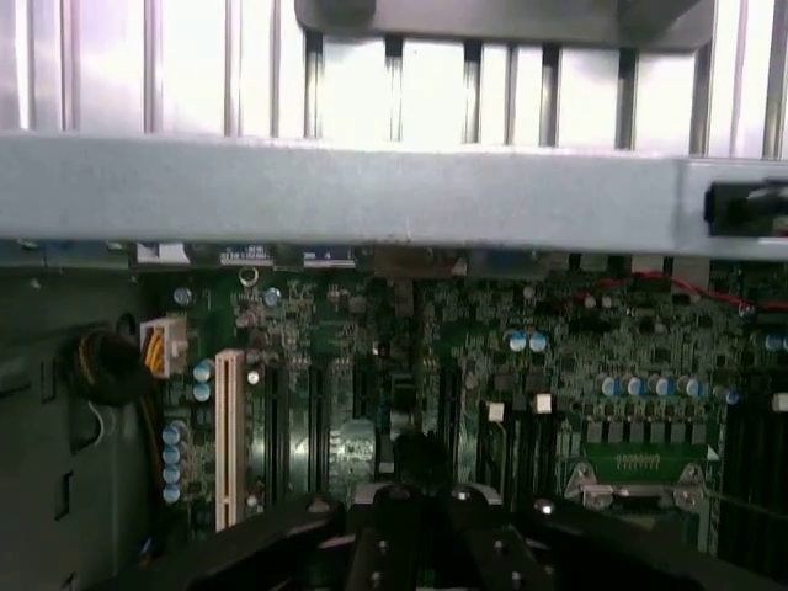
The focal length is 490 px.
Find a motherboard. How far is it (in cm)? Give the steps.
Position in the image: (570, 376)
Endpoints: (163, 390), (733, 405)
Apparent span = √((733 - 163)² + (405 - 390)²) = 570 px
Actual span ≈ 27.6 cm
Distance = focal length × actual span / apparent span = 490 × 27.6 / 570 = 23.7 cm
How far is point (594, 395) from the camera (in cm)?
23.5
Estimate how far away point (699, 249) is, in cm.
8.1
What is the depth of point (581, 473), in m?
0.236
